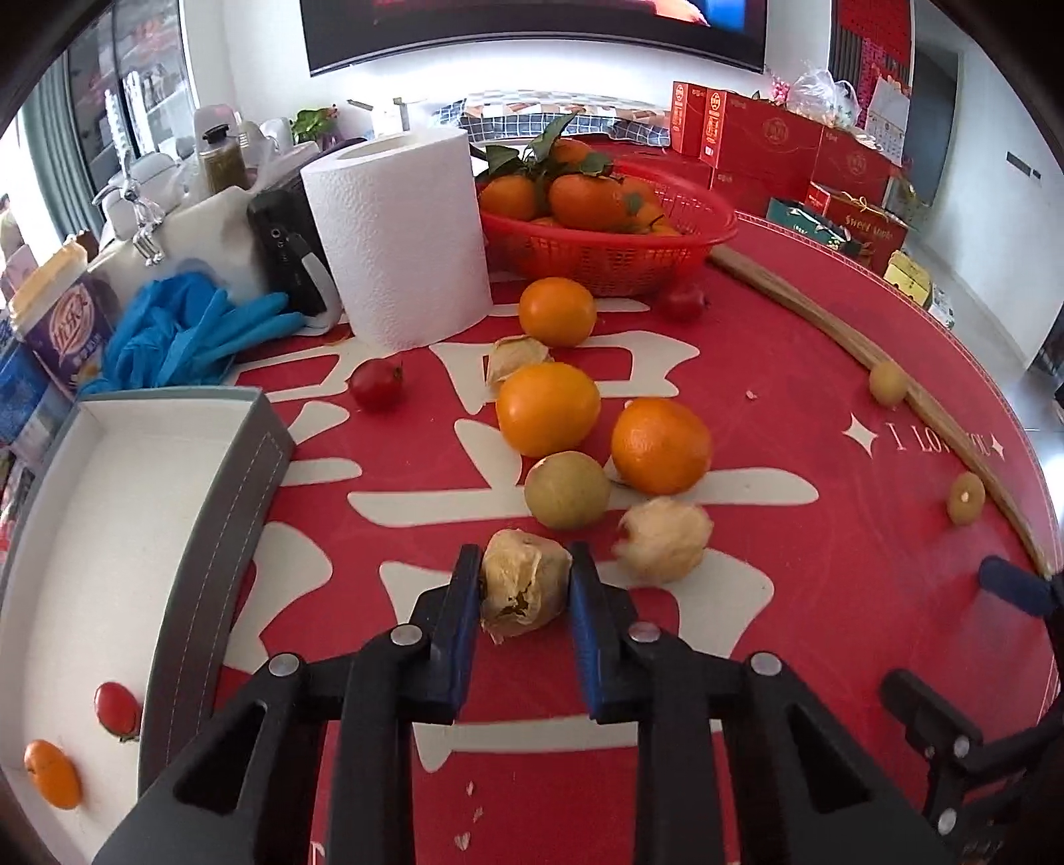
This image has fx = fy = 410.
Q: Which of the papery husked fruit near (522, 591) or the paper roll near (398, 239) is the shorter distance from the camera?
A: The papery husked fruit
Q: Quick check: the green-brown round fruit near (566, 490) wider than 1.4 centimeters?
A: Yes
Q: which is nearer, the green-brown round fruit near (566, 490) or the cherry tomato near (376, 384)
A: The green-brown round fruit
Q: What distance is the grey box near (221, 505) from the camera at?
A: Roughly 11.2 centimeters
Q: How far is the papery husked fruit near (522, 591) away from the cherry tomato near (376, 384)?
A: Roughly 10.8 centimeters
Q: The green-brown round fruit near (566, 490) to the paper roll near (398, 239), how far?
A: Roughly 12.5 centimeters
